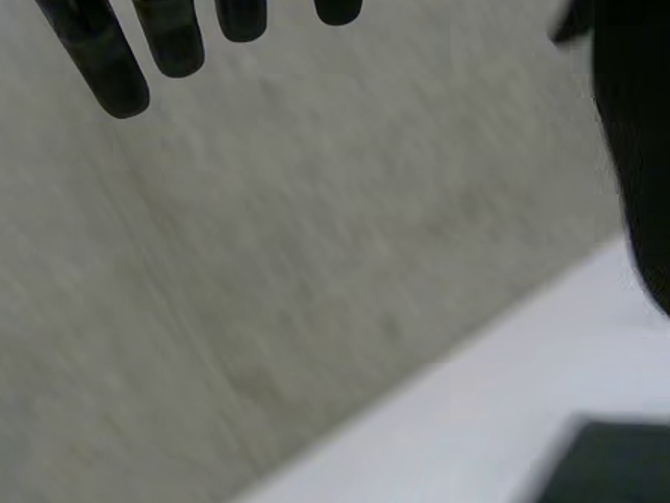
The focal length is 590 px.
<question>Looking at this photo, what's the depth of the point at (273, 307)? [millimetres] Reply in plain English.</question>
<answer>Along the camera's viewing axis, the point at (273, 307) is 679 mm out.</answer>
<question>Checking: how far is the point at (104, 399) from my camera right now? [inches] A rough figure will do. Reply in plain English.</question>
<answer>Relative to the camera, the point at (104, 399) sits at a depth of 24 in.</answer>
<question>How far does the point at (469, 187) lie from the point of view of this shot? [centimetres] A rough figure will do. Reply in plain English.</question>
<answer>From the viewpoint of this photo, the point at (469, 187) is 79 cm away.</answer>
